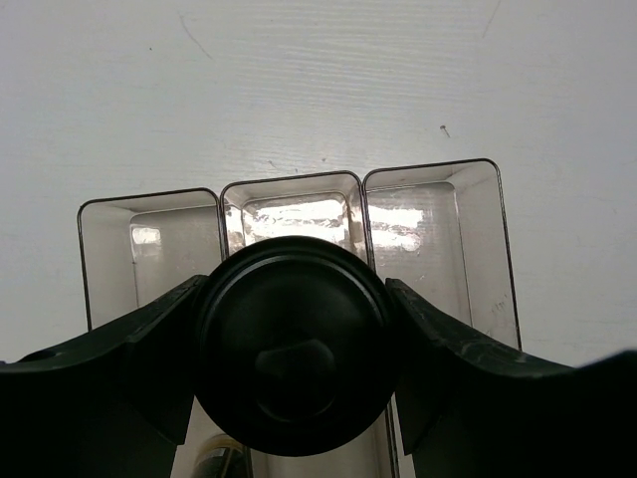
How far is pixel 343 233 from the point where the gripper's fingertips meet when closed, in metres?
0.130

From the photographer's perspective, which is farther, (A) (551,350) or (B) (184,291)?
(A) (551,350)

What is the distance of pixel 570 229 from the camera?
277 mm

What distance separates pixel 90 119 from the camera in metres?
0.275

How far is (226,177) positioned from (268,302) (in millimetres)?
180

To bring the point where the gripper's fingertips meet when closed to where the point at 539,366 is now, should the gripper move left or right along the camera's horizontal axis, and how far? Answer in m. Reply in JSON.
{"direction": "right", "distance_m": 0.045}

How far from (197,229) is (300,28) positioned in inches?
6.37

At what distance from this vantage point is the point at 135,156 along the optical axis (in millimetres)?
275

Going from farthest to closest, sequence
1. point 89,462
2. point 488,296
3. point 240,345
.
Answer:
point 488,296 → point 240,345 → point 89,462

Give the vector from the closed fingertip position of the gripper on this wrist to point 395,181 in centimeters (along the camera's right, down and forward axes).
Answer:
(6.2, -5.8, 11.4)

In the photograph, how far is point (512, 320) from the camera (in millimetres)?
222

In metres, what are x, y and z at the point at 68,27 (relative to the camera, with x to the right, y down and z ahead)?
(-0.174, -0.154, 0.277)

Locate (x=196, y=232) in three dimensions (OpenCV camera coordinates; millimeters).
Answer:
(-80, -7, 273)

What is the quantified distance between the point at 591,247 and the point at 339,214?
18.2cm

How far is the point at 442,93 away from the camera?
0.279 metres

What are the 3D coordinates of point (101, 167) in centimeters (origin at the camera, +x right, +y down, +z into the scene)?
(-14.9, -5.3, 27.4)

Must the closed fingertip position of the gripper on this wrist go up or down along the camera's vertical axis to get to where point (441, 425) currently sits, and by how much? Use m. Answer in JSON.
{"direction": "down", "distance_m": 0.020}

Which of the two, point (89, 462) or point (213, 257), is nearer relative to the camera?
point (89, 462)

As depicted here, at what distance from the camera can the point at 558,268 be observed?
27.6 cm

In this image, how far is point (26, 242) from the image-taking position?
0.892 feet

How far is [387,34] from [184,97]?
0.501 feet

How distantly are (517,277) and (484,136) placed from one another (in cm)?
10.3

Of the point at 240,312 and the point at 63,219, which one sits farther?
the point at 63,219

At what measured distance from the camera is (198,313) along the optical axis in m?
0.116

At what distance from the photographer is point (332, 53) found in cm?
27.9

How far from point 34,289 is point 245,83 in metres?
0.208

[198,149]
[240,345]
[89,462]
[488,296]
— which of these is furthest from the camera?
[198,149]
